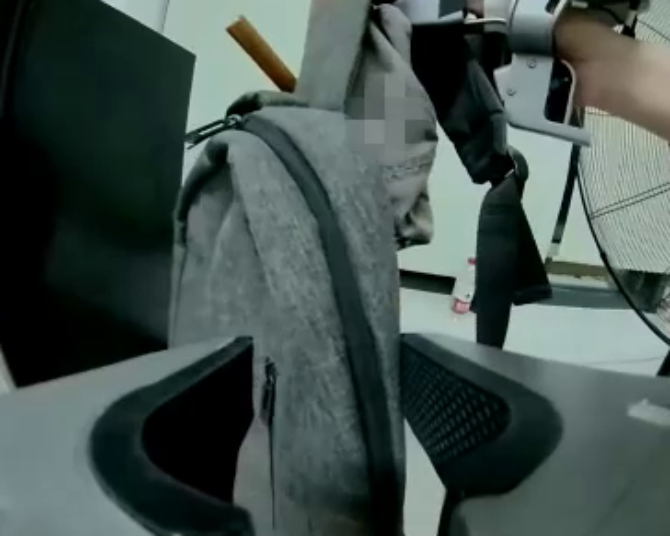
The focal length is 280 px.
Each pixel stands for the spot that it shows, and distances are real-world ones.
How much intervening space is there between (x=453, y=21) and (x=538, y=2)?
61mm

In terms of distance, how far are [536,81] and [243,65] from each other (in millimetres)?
1038

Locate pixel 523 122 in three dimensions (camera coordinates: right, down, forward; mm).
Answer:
(125, -88, 145)

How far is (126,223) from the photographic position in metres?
0.369

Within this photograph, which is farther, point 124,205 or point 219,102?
point 219,102

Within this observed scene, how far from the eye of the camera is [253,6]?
713 mm

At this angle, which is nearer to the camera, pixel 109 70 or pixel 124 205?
pixel 109 70

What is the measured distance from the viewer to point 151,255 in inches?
17.59

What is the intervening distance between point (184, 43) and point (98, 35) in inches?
34.57

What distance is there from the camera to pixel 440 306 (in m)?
0.995

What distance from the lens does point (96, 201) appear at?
301 mm

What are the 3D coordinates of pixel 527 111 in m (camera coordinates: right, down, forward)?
(0.126, -0.094, 0.140)

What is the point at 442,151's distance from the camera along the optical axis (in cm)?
88.0

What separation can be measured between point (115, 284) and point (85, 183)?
6.60 inches

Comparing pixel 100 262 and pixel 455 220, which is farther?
pixel 455 220

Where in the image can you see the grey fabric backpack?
(319, 275)

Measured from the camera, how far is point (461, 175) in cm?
90.7

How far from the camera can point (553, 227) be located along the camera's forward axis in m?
0.936
